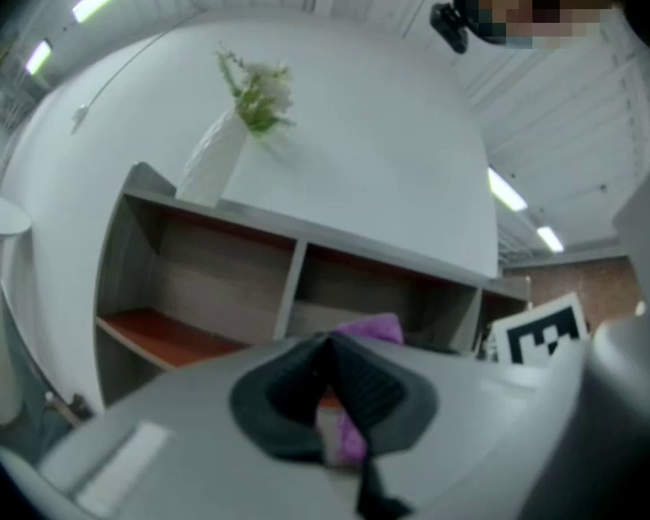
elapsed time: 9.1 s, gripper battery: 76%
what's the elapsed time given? 9.1 s
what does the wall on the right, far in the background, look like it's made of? reddish-brown brick, by the look of it
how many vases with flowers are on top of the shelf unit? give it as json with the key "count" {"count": 1}
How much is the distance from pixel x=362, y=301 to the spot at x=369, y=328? ~15.2 cm
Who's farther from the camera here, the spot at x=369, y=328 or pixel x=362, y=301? pixel x=362, y=301
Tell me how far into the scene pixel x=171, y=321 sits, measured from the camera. ~26.9 cm
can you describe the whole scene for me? a dark gripper reaches over a pale grey surface, with something purple at its jaws. behind it is a low grey shelf unit with reddish-brown shelf surfaces and a white textured vase of white flowers and greenery on top, against a white wall. there's a black and white square marker on the right, and bright lights on a white ceiling overhead.
